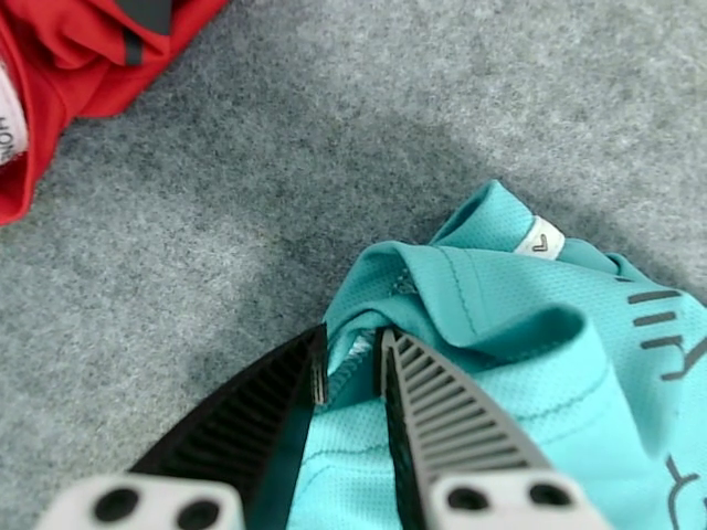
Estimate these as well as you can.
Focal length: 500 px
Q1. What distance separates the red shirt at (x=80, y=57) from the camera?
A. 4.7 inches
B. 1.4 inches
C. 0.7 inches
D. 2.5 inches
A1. A.

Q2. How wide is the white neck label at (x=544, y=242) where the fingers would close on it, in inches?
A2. 0.4 inches

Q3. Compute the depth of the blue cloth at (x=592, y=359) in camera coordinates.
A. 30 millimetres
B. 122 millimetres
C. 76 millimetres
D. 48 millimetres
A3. B.

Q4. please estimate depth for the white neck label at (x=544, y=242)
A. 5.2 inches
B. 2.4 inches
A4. A.

